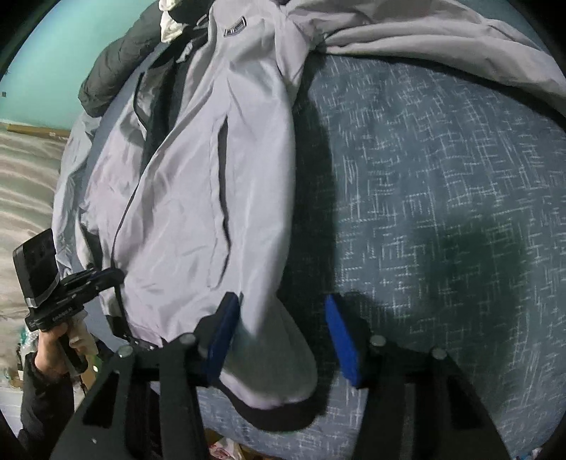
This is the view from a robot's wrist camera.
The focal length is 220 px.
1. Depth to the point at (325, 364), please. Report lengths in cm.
Close to 13.2 centimetres.
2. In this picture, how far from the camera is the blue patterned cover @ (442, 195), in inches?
4.2 inches, roughly.
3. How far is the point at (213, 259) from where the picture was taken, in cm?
15.9 centimetres.
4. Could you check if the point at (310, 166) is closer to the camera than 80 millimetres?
No
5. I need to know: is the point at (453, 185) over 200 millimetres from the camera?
No
